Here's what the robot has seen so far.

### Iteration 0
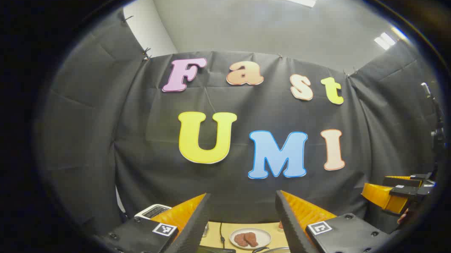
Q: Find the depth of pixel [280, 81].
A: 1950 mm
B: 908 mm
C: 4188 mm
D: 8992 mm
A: B
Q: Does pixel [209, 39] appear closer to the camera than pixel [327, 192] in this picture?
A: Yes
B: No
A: B
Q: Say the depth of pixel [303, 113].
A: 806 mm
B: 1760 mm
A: A

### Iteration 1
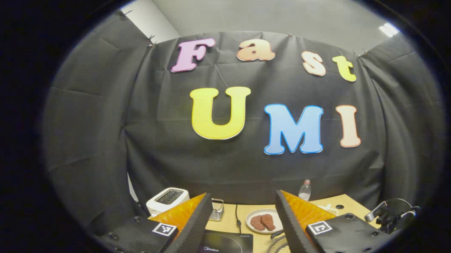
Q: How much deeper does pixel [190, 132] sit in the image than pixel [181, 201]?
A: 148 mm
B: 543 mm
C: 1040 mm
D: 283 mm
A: D
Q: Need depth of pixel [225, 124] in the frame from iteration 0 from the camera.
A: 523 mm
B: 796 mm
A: B
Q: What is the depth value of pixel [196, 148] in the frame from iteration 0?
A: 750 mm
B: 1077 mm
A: A
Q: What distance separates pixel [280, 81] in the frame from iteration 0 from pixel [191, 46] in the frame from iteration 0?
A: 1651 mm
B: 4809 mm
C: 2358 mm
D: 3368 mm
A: C
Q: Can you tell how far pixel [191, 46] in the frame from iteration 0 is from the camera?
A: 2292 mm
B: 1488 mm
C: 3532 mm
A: A
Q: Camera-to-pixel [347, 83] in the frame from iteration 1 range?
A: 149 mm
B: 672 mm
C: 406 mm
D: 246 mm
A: B
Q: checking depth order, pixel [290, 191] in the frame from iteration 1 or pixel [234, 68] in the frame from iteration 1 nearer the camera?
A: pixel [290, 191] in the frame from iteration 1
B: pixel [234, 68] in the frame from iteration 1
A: A
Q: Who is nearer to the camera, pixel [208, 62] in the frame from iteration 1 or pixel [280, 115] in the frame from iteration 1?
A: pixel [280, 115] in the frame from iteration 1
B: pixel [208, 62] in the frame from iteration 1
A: A
